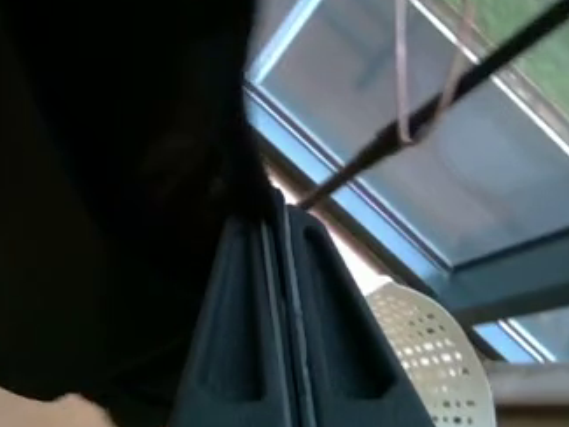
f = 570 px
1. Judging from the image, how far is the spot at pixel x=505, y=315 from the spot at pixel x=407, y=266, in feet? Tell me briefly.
About 1.1 feet.
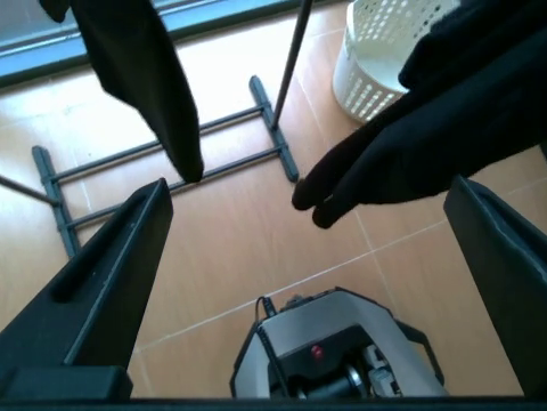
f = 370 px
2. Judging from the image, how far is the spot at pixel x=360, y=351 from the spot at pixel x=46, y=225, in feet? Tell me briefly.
About 3.4 feet.
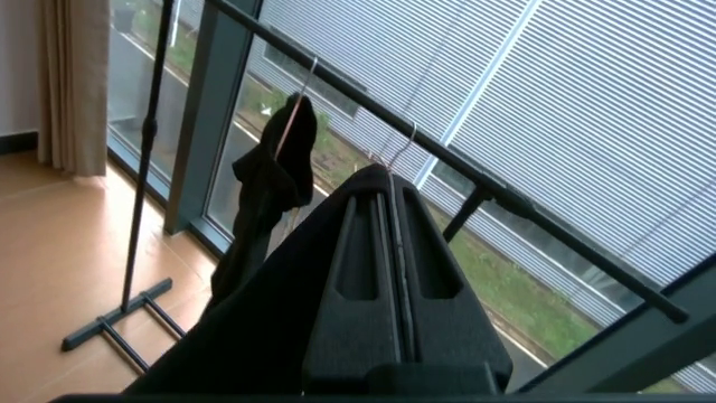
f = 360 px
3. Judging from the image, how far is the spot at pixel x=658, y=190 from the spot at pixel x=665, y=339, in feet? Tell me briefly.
About 1.1 feet.
